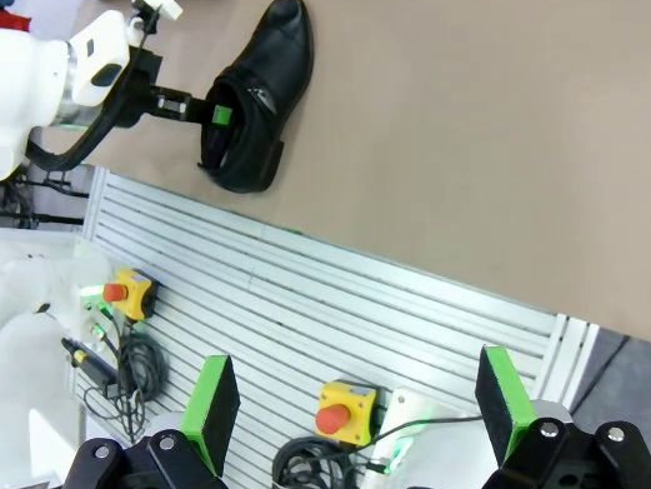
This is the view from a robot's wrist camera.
Could you estimate how far pixel [386, 470] is from the camera? Answer: 0.584 meters
Tell me how far into the scene pixel [621, 357] sits, measured from the camera. Answer: 1.067 meters
In terms of distance from the camera, by what margin does pixel [311, 467] exceed pixel [516, 221]? Answer: 0.235 meters
How far from the camera would you say pixel [16, 452] is? Answer: 1.148 meters
Estimate depth: pixel [89, 274]. Answer: 0.878 meters
camera to pixel [374, 322] distance pls Answer: 0.654 meters
